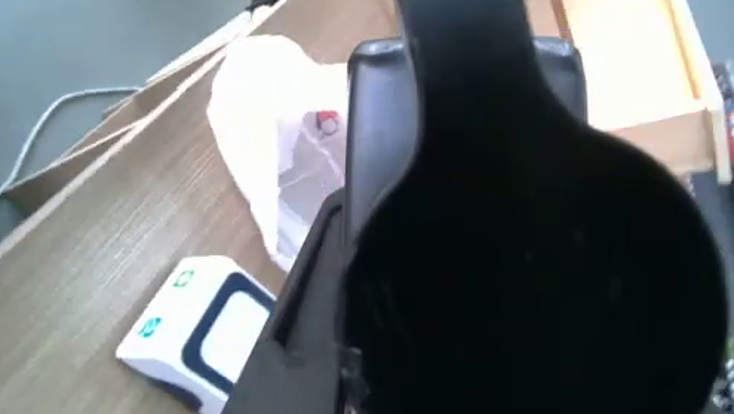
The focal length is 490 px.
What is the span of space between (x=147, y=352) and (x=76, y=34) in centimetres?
106.6

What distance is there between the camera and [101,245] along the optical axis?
36.9 centimetres

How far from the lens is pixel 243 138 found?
1.395 feet

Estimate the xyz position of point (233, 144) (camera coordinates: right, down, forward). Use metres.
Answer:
(-0.116, -0.055, 0.433)

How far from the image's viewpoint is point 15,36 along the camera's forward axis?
1.032m

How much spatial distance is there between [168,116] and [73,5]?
3.068 feet

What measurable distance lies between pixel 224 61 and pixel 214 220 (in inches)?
5.99

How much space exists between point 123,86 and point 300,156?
2.822 ft

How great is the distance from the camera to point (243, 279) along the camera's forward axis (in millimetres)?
395

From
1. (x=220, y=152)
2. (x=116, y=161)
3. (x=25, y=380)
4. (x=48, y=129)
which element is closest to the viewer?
(x=25, y=380)

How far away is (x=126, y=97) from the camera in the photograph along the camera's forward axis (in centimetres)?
121.0

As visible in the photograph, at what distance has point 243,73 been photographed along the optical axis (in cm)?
45.3

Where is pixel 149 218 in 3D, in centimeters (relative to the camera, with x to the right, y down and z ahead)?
(-17.7, 1.0, 40.3)

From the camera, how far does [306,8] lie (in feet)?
2.107

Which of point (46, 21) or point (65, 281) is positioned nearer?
point (65, 281)

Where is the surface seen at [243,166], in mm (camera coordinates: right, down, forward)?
(-107, -35, 433)

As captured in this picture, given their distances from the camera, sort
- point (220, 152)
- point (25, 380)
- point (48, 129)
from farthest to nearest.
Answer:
point (48, 129), point (220, 152), point (25, 380)

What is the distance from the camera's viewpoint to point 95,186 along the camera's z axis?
0.374m

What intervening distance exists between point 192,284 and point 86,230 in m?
0.083

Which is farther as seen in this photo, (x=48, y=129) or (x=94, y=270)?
(x=48, y=129)

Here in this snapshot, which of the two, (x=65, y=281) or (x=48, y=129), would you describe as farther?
(x=48, y=129)

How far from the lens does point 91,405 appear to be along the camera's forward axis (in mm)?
340

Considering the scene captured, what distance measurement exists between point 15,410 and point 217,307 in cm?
13.4
